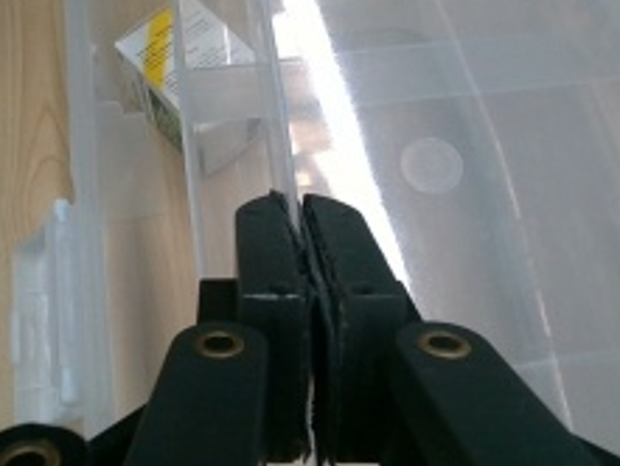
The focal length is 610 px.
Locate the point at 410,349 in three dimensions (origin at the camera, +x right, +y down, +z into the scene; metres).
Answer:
(0.012, 0.014, 0.074)

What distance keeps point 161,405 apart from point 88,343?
0.130m

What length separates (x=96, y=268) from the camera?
188 mm

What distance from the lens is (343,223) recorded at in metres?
0.100

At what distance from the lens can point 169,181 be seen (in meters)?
0.293

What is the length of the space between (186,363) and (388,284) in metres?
0.029

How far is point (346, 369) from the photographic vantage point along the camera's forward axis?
8.0cm

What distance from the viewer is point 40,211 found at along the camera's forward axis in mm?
278

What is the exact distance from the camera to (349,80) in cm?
22.2

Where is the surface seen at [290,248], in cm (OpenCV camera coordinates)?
(-0.3, 0.2, 9.3)

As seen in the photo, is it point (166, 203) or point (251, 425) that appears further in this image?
point (166, 203)

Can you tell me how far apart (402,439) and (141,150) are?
0.248 meters

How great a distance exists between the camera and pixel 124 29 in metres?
0.315

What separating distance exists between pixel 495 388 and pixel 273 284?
0.030 metres

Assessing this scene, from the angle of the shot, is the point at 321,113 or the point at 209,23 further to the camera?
the point at 209,23

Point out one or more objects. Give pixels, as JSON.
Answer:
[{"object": "yellow label", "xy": [186, 51]}]

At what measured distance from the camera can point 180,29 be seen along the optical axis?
0.837 feet

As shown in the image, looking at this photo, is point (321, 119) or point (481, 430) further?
point (321, 119)
